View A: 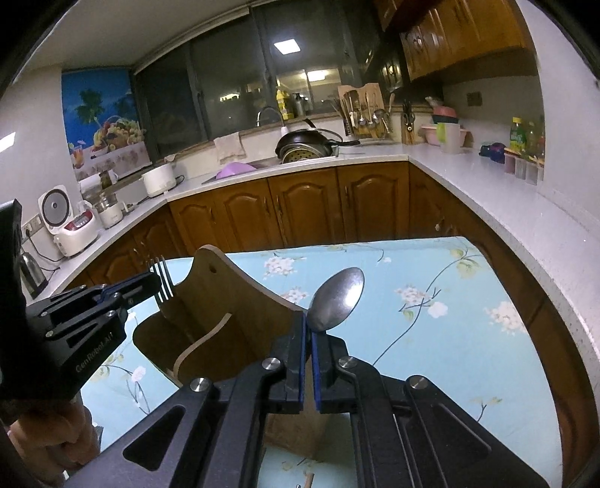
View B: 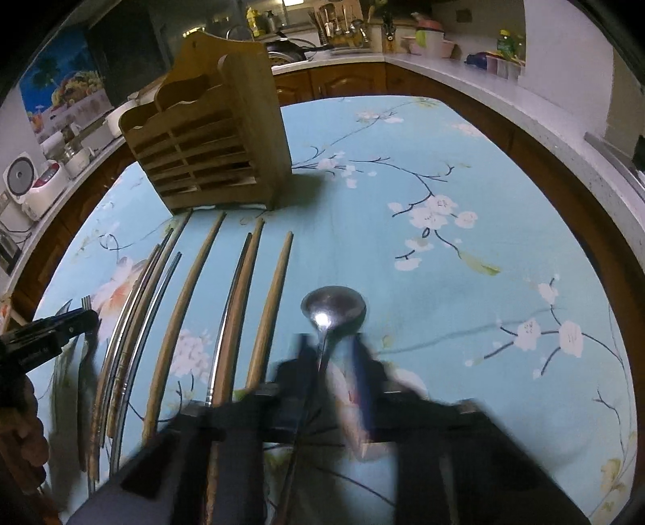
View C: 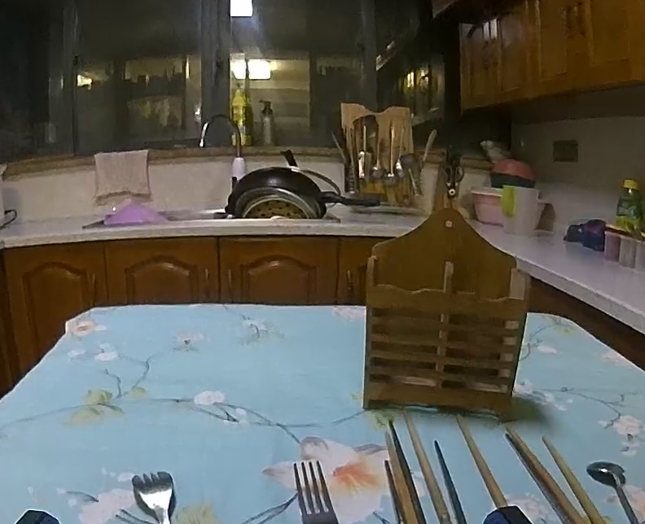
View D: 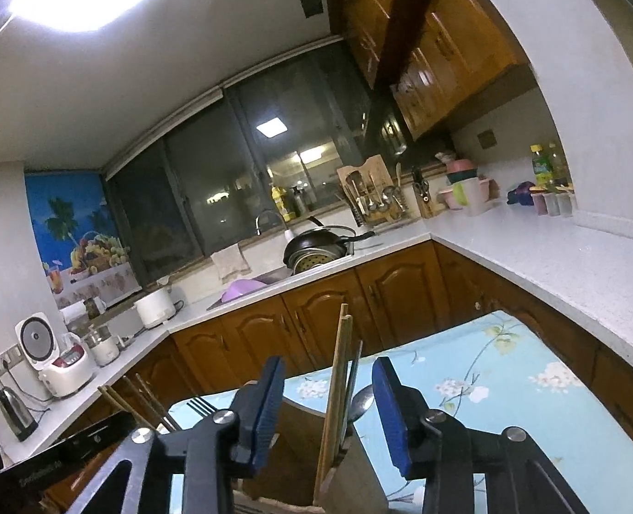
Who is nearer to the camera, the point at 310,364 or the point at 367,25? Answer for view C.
The point at 310,364.
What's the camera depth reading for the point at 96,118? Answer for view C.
79.1 inches.
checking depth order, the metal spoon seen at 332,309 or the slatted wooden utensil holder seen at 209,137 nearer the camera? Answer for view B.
The metal spoon.
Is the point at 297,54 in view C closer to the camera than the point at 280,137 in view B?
No.
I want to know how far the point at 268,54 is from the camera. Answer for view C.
81.2 inches.
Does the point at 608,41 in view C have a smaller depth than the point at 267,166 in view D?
Yes.
